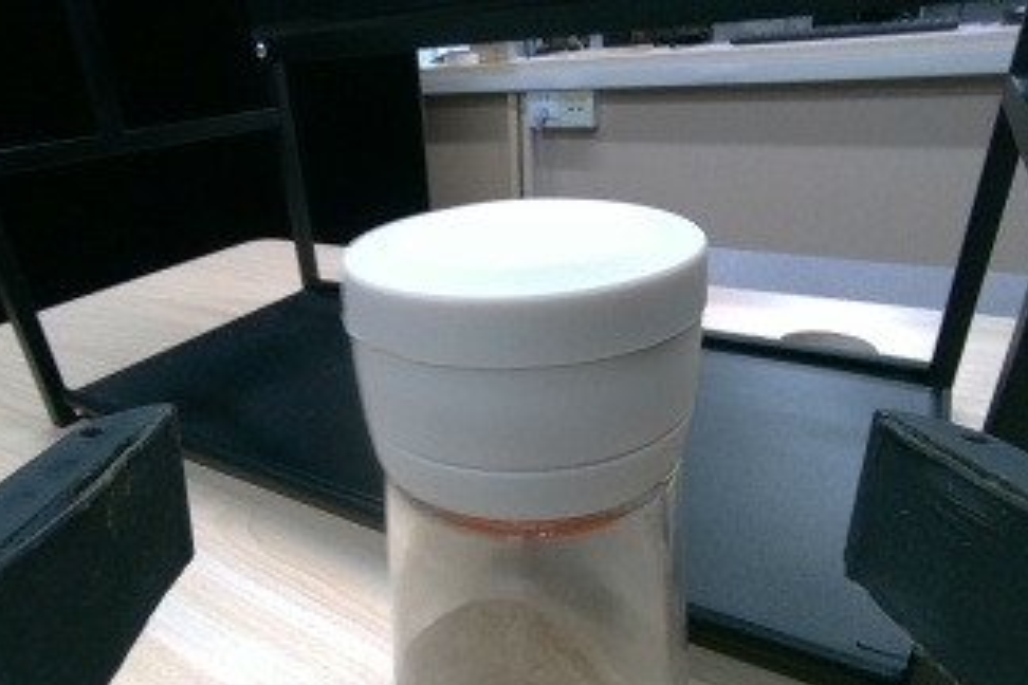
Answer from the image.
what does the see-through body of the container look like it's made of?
clear glass or plastic
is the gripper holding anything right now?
no, its jaws are open on either side of a container and don't seem to be touching it.
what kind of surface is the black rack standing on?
it's standing on a light wood-grain tabletop.
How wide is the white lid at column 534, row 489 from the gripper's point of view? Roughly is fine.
48 mm
